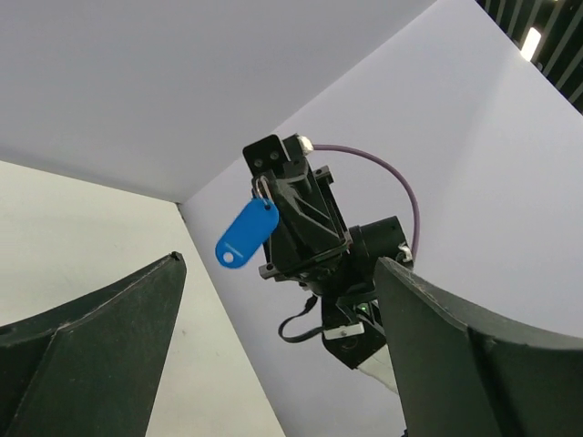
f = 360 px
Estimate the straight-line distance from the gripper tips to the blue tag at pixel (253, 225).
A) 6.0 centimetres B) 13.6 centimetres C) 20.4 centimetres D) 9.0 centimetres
A
